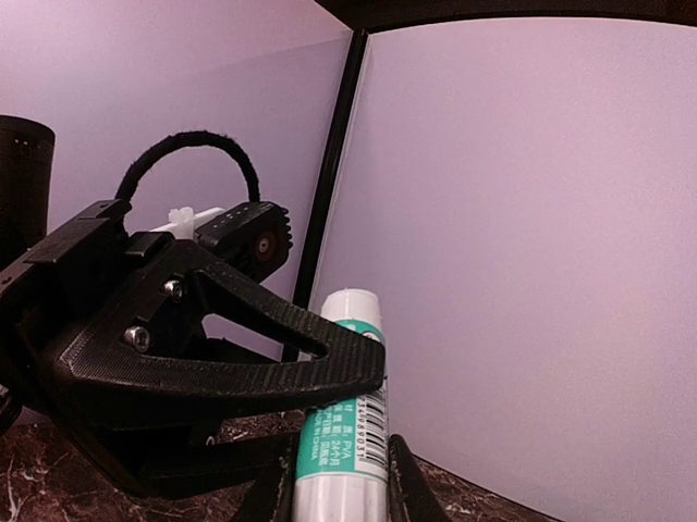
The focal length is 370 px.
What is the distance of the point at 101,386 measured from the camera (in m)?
0.070

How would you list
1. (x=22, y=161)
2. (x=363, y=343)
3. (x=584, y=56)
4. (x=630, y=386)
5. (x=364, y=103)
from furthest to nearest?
1. (x=364, y=103)
2. (x=584, y=56)
3. (x=630, y=386)
4. (x=22, y=161)
5. (x=363, y=343)

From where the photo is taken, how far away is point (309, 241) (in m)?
0.907

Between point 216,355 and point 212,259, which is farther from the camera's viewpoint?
point 216,355

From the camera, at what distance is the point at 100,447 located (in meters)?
0.084

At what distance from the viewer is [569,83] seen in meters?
0.557

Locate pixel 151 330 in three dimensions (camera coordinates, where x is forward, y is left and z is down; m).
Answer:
(0.089, 0.049, 0.018)

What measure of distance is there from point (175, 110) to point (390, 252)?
0.512m

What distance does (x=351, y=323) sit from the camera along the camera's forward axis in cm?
11.3

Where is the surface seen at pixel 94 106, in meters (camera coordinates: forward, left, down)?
(0.467, 0.386, -0.247)

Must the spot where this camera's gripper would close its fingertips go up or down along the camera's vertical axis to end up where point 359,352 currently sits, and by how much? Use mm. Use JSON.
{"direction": "up", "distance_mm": 28}

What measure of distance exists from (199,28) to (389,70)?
1.515 ft

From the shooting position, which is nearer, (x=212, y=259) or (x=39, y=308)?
(x=39, y=308)

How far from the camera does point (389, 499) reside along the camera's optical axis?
6.6 centimetres

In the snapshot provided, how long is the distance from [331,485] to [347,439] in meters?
0.013

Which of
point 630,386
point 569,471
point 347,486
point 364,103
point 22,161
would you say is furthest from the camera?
point 364,103

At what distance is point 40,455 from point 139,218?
42.2 centimetres

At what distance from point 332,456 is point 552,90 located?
2.447ft

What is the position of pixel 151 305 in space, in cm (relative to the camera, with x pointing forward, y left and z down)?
(9.3, 5.1, 1.2)

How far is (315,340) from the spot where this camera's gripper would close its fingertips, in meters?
0.032

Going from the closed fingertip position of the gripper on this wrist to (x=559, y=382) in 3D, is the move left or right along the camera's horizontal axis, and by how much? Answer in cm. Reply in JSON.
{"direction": "right", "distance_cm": 38.0}

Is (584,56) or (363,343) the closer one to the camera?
(363,343)

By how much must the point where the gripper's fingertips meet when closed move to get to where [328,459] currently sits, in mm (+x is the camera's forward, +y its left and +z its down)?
(-21, 3, -9)

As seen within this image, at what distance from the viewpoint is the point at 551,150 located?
0.582 meters

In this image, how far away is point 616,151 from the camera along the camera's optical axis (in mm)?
503

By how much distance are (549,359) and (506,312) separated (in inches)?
4.57

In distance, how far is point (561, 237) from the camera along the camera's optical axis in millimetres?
567
